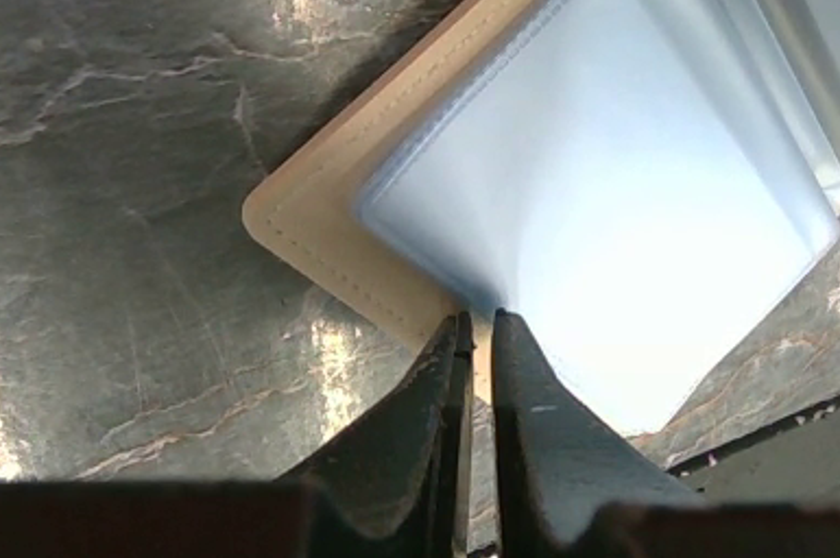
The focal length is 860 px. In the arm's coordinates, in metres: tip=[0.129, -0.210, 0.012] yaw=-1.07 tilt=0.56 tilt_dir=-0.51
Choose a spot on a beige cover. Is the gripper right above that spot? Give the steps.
Beige cover: at (300, 221)
Spot straight below the gripper: (463, 318)
Error right in the image ~ -0.028 m
Error up in the image ~ 0.030 m
Image right, in the arm's axes = (cos(yaw), sin(yaw)) = (cos(-1.07), sin(-1.07)) = (0.480, -0.877)
Image up, in the arm's axes = (-sin(yaw), cos(yaw)) = (0.877, 0.480)
Move = error right * image right + error up * image up = -0.028 * (0.480, -0.877) + 0.030 * (0.877, 0.480) = (0.013, 0.039) m
New position = tip + move = (0.129, -0.210) + (0.013, 0.039) = (0.142, -0.171) m
Length of the move = sqrt(0.013**2 + 0.039**2) = 0.041 m
Lined up (within 0.02 m)? 0.041 >= 0.02, so no
